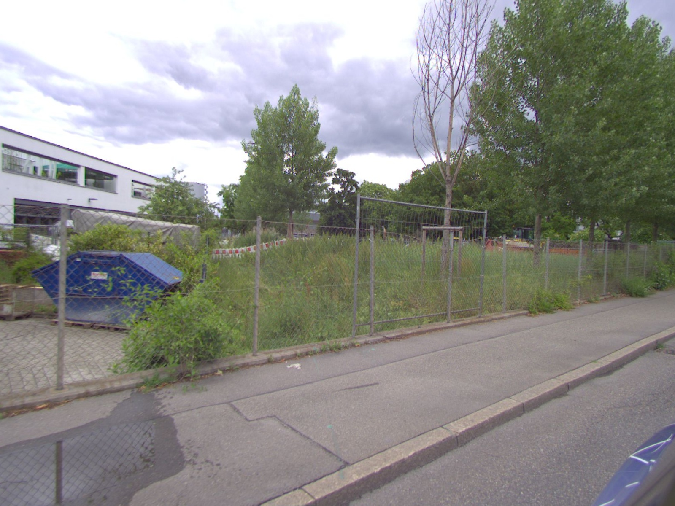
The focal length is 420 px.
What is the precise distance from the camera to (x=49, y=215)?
84.0 ft

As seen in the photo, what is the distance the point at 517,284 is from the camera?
31.5 ft

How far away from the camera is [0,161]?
2154cm

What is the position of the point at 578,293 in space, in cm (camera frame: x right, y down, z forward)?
(654, 106, 1198)

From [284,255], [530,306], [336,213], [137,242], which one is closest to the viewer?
[530,306]

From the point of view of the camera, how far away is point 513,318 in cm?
841

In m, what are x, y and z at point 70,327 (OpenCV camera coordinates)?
(-7.66, 2.07, 11.50)

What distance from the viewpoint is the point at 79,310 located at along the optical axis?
39.1 ft

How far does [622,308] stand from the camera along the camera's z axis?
10.5 metres

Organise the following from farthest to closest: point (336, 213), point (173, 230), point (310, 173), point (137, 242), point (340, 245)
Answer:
point (336, 213) → point (310, 173) → point (340, 245) → point (173, 230) → point (137, 242)

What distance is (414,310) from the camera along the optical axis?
33.1 ft

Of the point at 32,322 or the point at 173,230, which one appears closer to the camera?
the point at 32,322

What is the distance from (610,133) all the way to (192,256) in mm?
13199

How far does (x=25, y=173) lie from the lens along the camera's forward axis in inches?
921

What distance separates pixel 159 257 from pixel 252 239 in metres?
14.4

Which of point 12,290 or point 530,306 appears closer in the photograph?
point 530,306

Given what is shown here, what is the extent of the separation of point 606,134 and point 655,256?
6.51 metres

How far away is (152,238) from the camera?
16.0 meters

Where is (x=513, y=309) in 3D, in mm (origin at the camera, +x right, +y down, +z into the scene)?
(3670, 1141, 9100)

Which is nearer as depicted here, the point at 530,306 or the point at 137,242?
the point at 530,306

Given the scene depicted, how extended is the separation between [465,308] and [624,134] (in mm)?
9230

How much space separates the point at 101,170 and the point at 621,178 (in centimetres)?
3288

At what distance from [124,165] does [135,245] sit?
23.0 metres
